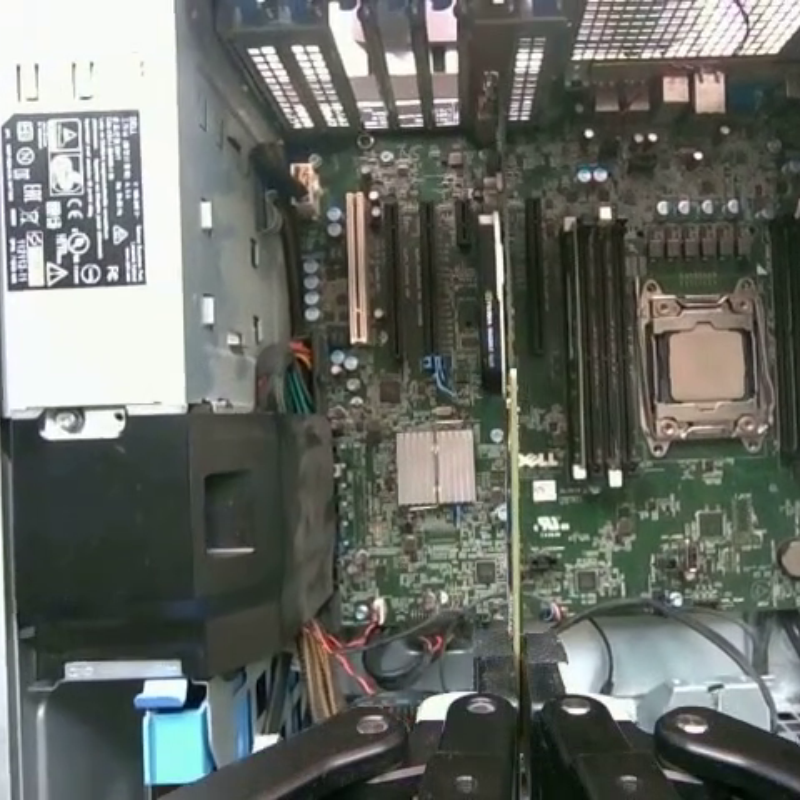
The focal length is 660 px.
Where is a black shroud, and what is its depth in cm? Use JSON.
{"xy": [177, 517], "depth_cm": 23.5}
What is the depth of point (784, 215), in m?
0.379
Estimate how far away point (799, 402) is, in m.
0.383
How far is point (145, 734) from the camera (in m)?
0.245
